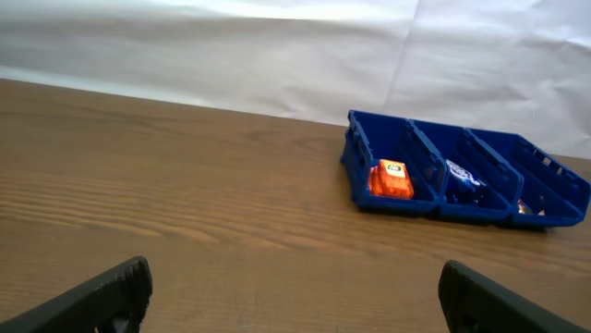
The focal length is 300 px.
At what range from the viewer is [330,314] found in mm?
265

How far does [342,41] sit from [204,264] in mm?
436

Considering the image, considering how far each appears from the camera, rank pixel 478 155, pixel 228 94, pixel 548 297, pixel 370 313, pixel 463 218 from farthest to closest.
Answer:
1. pixel 228 94
2. pixel 478 155
3. pixel 463 218
4. pixel 548 297
5. pixel 370 313

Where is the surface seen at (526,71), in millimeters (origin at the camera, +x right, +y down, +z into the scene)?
(449, -180, 559)

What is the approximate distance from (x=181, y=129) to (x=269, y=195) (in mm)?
218

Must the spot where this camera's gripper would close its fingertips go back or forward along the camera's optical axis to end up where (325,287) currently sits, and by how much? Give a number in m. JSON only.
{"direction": "forward", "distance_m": 0.192}

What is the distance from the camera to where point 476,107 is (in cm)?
59.6

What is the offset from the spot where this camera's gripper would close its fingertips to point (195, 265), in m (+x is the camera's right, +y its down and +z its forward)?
(-0.090, 0.058, 0.191)

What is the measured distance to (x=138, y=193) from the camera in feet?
1.179

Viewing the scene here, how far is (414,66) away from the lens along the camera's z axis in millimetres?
551

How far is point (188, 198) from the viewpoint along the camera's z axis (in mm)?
367

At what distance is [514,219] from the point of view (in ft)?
1.278

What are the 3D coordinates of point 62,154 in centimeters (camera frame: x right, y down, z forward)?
(-30.6, -1.7, 40.1)

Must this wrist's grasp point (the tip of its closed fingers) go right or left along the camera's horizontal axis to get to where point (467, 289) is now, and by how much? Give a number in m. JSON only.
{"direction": "right", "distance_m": 0.046}

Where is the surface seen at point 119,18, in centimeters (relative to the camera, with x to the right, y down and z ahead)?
(-29.8, -26.2, 52.1)

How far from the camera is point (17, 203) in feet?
1.042

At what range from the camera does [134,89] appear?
23.12 inches

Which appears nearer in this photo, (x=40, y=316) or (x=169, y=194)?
(x=40, y=316)

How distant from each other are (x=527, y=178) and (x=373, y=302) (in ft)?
1.162

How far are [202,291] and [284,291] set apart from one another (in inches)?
2.92

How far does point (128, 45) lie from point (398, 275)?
1.897ft

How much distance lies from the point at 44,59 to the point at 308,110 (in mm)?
509

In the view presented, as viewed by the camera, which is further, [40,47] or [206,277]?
[40,47]

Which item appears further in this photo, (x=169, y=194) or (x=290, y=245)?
(x=169, y=194)

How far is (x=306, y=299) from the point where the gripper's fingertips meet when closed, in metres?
0.198

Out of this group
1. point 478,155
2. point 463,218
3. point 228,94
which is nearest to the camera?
point 463,218

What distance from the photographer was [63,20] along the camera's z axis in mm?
524
